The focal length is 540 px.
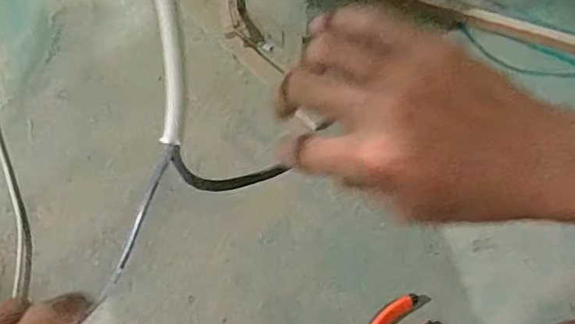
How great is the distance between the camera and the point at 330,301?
2.306 feet

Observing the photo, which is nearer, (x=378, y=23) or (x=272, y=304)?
(x=378, y=23)

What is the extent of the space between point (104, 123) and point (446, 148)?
70.2 centimetres

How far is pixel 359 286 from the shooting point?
2.319 feet

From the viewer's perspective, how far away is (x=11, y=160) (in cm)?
80.4

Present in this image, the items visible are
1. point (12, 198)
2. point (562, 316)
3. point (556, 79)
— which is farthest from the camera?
point (556, 79)

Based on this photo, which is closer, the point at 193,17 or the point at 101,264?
the point at 101,264

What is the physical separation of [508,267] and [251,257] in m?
0.34

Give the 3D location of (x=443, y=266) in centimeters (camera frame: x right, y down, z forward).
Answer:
(20.4, 13.7, 70.8)

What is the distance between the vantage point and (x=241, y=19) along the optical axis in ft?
3.00

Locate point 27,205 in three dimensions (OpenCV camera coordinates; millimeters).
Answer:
(-378, 63, 767)

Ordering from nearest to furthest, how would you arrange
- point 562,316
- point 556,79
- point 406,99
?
point 406,99 → point 562,316 → point 556,79

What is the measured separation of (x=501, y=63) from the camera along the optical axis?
929 mm

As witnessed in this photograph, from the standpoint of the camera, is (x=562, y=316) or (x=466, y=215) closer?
(x=466, y=215)

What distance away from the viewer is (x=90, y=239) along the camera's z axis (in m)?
0.74

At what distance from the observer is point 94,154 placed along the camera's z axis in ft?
2.68

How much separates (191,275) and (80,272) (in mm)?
151

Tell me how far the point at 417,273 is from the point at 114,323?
1.301 ft

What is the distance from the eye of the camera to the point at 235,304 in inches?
27.64

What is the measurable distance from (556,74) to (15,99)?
0.88 meters

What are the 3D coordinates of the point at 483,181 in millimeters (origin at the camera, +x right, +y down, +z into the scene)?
(88, 9, 246)

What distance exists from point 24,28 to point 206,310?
0.61 m

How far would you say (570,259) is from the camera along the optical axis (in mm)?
663
